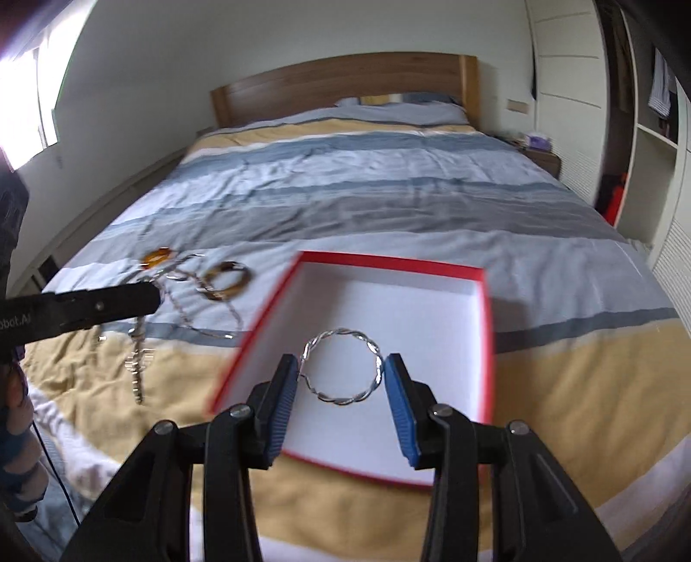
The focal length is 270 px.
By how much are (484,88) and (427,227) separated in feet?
5.606

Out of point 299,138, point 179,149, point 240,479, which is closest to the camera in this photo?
point 240,479

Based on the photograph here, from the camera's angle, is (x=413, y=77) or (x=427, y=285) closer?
(x=427, y=285)

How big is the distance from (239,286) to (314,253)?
0.122 m

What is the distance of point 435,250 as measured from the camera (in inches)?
12.84

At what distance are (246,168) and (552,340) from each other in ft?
3.227

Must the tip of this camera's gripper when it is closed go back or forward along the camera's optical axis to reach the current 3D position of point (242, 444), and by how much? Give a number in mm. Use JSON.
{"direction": "back", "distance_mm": 63}

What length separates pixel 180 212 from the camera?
62.5 centimetres

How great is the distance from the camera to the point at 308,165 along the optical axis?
0.733 meters

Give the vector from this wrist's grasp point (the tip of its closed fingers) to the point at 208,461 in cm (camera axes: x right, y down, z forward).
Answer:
(-3.6, 0.8, -7.6)

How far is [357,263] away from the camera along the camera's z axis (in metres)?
0.290

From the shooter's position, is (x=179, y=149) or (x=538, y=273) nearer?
(x=538, y=273)

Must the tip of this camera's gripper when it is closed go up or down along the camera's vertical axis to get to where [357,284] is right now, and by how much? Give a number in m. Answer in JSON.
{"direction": "up", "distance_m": 0.044}

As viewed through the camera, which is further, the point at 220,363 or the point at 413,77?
the point at 413,77

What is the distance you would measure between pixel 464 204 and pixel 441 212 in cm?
6.1

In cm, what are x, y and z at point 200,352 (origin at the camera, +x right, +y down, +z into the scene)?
(-15.6, 6.8, 25.8)

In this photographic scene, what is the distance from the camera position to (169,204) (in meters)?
0.698

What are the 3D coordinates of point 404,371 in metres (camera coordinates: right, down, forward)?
(0.025, 0.032, 0.102)

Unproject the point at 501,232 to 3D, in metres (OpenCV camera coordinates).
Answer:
(0.239, -0.088, 0.340)

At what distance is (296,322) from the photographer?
0.274 m

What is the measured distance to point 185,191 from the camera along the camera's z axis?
788 millimetres

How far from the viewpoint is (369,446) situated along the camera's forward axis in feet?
0.582

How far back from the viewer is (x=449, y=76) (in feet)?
3.791

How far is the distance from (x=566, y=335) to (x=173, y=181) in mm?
1429

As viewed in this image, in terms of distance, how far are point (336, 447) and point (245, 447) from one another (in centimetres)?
14.0

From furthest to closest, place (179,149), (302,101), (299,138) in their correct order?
(179,149)
(302,101)
(299,138)

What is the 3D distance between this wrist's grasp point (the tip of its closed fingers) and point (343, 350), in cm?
11.9
